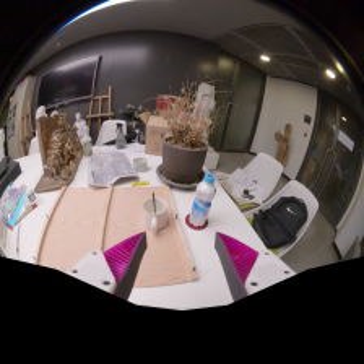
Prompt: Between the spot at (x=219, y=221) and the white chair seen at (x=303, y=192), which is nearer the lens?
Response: spot at (x=219, y=221)

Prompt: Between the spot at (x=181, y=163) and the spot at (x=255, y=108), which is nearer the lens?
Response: spot at (x=181, y=163)

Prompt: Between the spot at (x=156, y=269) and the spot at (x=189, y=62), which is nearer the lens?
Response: spot at (x=156, y=269)

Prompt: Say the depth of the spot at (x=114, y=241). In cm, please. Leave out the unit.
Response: 39.7

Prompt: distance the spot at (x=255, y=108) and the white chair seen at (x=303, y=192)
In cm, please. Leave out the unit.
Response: 341.2

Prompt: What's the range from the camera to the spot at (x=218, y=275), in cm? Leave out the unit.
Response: 35.2

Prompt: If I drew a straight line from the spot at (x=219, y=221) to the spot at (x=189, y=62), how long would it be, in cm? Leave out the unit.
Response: 283.5

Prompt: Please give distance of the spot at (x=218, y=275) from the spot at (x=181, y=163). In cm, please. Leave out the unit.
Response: 48.4

